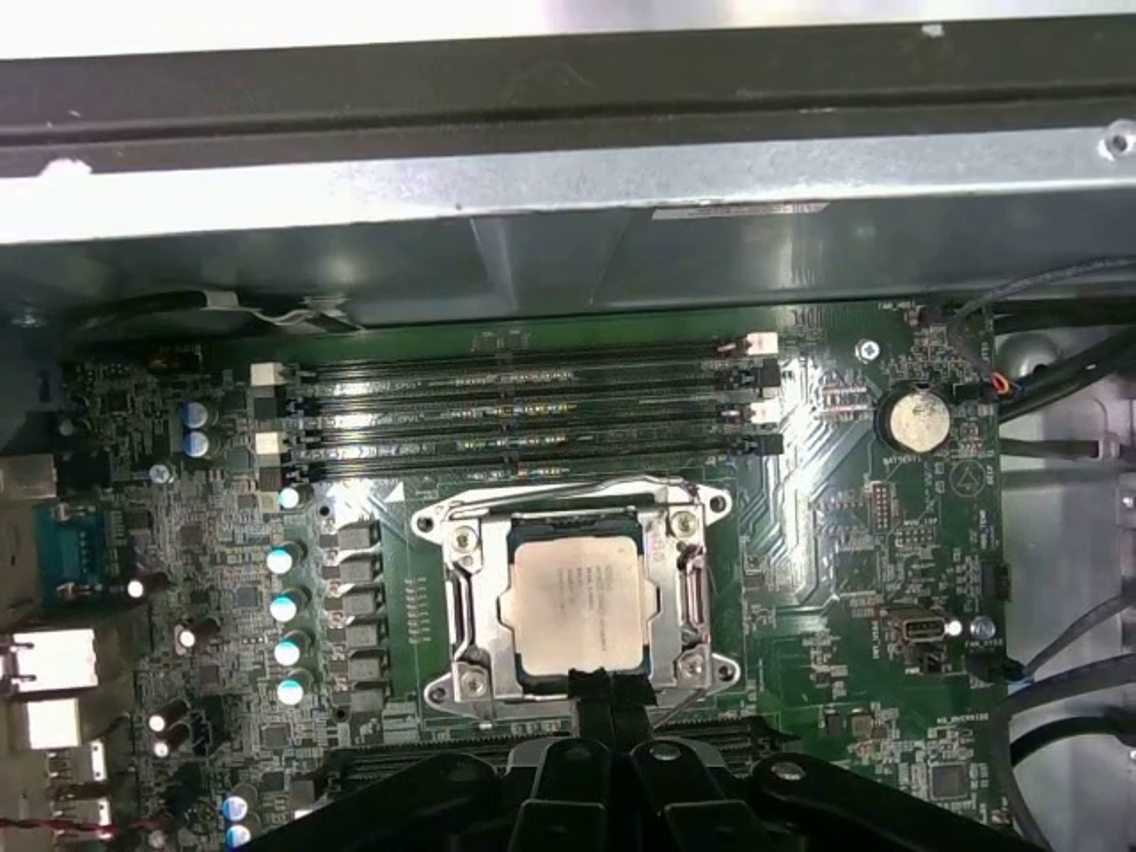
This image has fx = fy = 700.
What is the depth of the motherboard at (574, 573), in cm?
22.6
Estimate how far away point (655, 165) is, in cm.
7.7
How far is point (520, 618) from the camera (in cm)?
22.4
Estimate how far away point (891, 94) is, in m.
0.077
